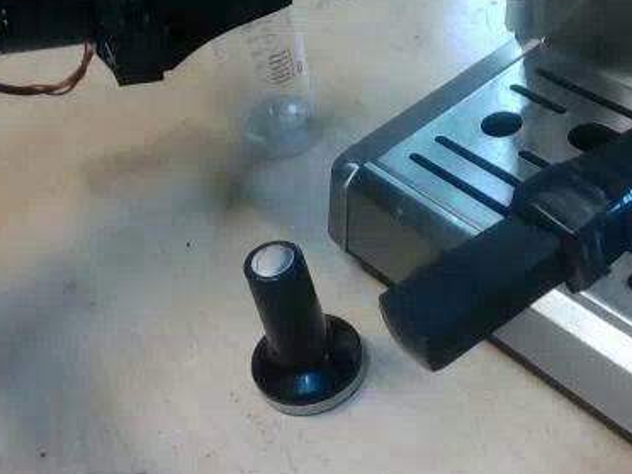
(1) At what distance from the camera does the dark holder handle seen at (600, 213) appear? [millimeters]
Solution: The dark holder handle seen at (600, 213) sits about 265 mm away.
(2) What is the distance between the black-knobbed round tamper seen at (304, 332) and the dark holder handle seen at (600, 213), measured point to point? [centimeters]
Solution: 18.9 cm
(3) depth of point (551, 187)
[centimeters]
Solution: It's 27.2 cm away.
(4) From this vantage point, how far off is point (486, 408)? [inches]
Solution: Close to 16.8 in.
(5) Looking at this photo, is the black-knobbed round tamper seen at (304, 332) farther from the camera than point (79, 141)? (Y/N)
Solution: N
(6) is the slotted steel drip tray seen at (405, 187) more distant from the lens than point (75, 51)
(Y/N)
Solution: N
